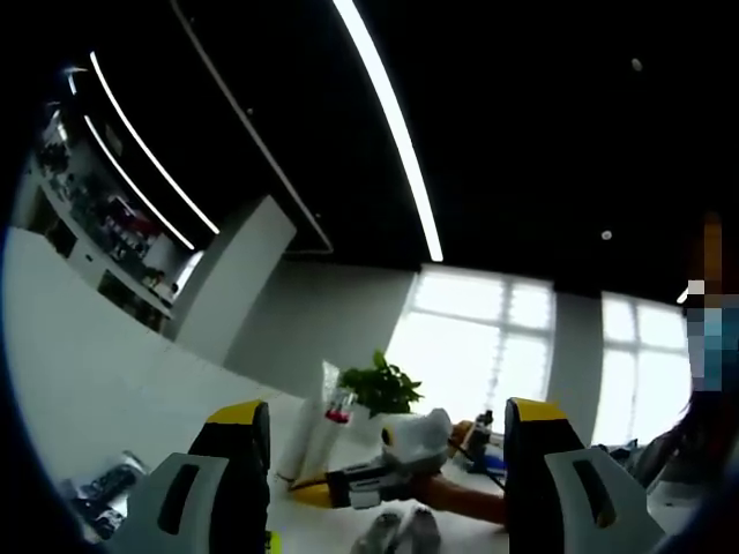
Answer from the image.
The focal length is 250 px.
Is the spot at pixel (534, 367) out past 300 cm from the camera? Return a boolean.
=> False
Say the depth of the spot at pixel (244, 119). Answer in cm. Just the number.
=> 178.3
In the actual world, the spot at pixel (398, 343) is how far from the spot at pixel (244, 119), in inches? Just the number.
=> 120.4
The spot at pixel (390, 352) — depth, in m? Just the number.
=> 2.727
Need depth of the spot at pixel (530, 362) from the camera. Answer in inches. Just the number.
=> 84.7
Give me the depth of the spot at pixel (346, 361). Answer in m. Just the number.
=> 2.808
